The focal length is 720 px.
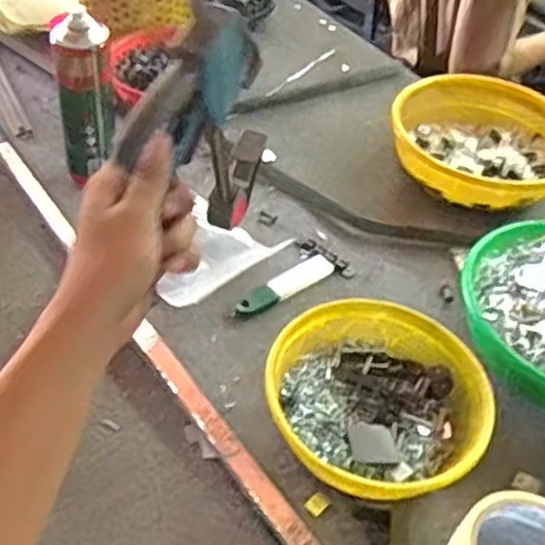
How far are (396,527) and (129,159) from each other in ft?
1.21

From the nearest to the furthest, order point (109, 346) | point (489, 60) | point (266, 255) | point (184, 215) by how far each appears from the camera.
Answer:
point (109, 346) → point (184, 215) → point (266, 255) → point (489, 60)

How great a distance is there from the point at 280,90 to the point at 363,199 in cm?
24.9

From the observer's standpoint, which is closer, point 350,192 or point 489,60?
point 350,192

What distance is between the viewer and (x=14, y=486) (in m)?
0.40

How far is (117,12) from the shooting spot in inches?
40.07

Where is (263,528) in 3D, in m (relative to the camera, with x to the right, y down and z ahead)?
(-0.009, 0.208, 0.602)

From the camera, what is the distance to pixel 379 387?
2.236 ft

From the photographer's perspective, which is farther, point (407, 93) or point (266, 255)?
point (407, 93)

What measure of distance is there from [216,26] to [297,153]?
1.676 feet

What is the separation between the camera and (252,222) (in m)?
0.85

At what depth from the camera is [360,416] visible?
66.4 cm

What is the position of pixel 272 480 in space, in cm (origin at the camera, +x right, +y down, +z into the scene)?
(-0.1, 17.8, 63.3)

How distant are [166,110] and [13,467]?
23.0 centimetres

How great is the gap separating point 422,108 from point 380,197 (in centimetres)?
17.1

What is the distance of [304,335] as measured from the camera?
2.266 feet

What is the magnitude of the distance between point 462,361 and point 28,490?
406mm

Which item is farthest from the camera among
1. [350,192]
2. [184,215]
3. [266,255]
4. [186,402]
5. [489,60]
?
[489,60]

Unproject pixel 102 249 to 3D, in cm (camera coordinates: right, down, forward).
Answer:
(-10.0, -1.4, 41.9)

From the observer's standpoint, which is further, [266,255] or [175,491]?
[266,255]

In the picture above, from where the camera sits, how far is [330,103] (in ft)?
3.48

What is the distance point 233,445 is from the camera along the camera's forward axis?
2.095 feet

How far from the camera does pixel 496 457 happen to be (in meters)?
0.70
